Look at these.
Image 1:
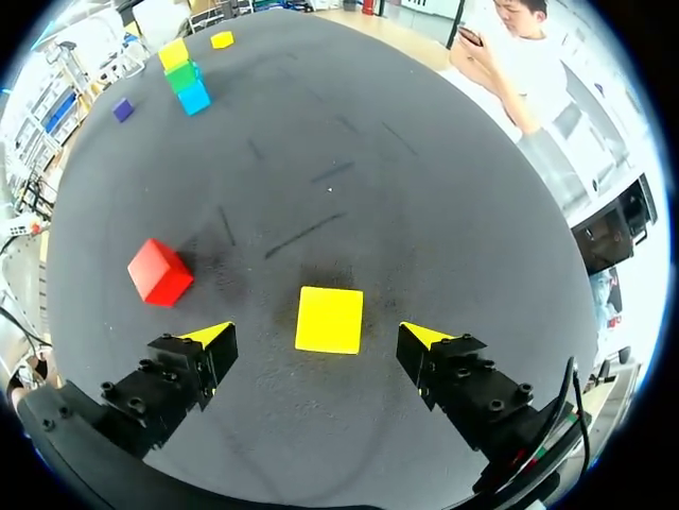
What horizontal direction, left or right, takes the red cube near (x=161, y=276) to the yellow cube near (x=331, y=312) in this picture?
Right.

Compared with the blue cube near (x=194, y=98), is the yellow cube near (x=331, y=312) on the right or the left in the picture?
Right.

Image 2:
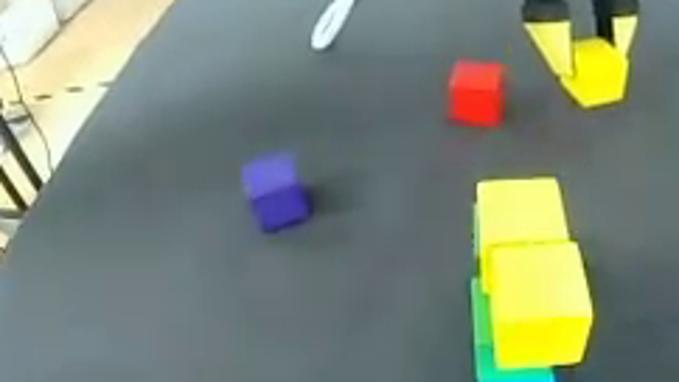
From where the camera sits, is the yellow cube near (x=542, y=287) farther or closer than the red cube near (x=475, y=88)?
Closer.

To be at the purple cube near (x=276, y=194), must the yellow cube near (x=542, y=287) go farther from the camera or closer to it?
Farther.

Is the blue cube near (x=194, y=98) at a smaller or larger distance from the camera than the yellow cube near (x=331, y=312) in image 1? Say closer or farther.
Farther.

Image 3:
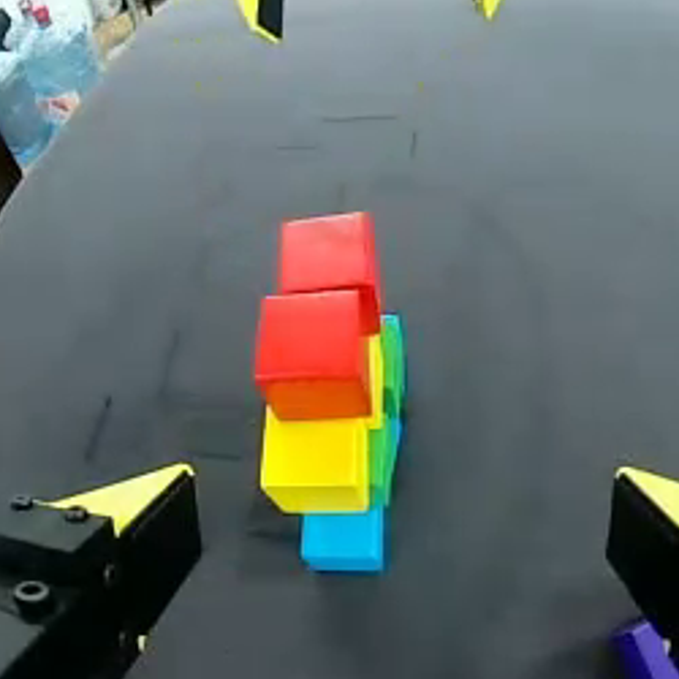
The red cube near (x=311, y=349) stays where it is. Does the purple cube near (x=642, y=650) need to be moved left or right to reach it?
Left.

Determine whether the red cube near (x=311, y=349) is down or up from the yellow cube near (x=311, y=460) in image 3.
Up.

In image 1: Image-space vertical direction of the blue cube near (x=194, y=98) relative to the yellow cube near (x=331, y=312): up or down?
Up.

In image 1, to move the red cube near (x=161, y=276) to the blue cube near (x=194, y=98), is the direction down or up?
Up.

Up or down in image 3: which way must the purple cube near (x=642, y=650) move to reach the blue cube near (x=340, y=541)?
Up.

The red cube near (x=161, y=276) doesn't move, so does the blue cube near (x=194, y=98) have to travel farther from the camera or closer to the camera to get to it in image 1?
Closer.

